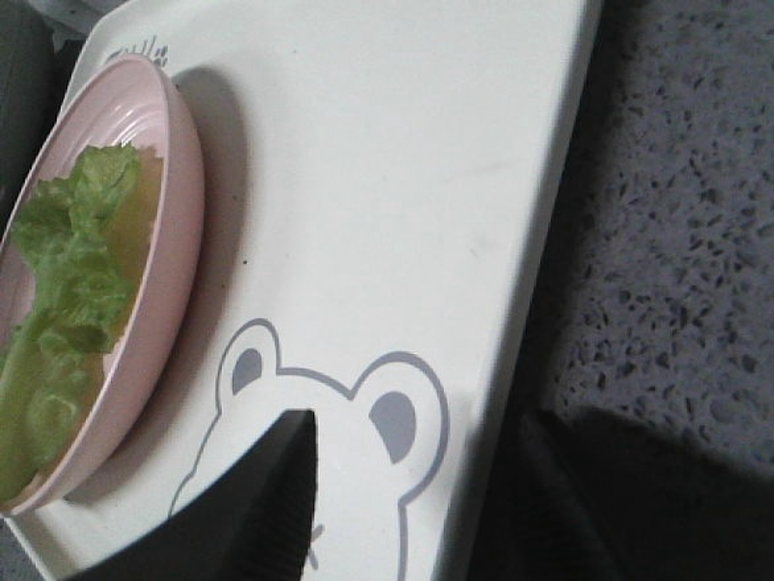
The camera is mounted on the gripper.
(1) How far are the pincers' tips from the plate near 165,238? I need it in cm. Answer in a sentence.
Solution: Measured at the fingertips, my distance to the plate near 165,238 is 13.6 cm.
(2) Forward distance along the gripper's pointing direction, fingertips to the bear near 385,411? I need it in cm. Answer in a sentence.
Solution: In the pointing direction, the distance still to close between the jaws and the bear near 385,411 is 3.5 cm.
